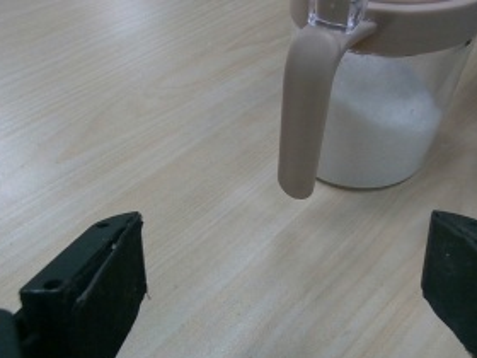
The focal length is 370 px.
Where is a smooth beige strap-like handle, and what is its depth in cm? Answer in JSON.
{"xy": [319, 46], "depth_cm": 12.1}
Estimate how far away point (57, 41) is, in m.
0.323
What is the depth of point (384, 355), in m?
0.140
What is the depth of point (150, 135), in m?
0.232
